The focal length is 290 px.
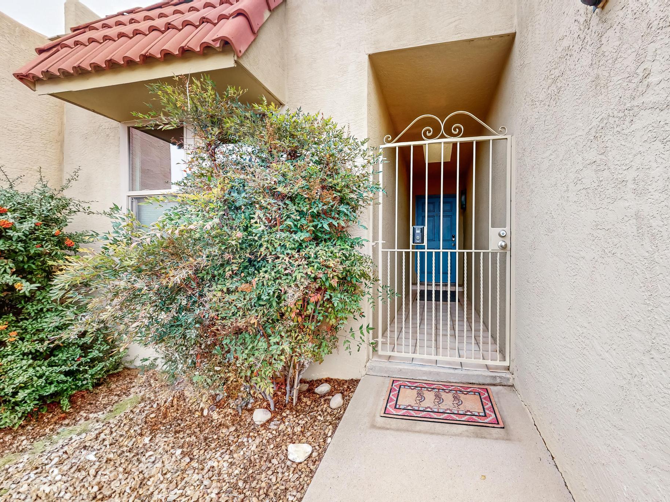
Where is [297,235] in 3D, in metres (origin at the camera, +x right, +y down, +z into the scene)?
(-0.29, -0.12, 2.23)

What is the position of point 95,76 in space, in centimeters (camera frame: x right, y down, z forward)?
(-227, -166, 266)

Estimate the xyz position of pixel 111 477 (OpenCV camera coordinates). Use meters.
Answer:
(-1.58, 1.61, 1.98)

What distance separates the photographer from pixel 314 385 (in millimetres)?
2914

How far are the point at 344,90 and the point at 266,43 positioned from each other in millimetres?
873

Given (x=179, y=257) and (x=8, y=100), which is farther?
(x=8, y=100)

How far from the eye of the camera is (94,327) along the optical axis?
2.20 meters

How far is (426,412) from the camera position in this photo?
236 cm

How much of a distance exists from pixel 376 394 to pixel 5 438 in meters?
3.28

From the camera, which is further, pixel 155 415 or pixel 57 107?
pixel 57 107

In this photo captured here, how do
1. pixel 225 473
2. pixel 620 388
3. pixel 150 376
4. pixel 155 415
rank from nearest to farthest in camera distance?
1. pixel 620 388
2. pixel 225 473
3. pixel 155 415
4. pixel 150 376

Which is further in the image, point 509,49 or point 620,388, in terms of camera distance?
point 509,49

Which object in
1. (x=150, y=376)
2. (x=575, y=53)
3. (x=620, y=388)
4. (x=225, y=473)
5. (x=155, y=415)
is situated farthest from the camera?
(x=150, y=376)

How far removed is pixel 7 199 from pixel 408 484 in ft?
14.4

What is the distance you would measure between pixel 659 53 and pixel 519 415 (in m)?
2.37

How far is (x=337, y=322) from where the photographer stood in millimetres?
2544

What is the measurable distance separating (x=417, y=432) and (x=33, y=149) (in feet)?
17.2

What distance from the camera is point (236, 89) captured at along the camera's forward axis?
279cm

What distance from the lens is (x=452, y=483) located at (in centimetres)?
174

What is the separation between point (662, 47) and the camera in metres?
1.04

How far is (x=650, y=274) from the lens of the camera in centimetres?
108

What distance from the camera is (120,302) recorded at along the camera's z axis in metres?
2.13

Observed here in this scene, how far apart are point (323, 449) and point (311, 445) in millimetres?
94
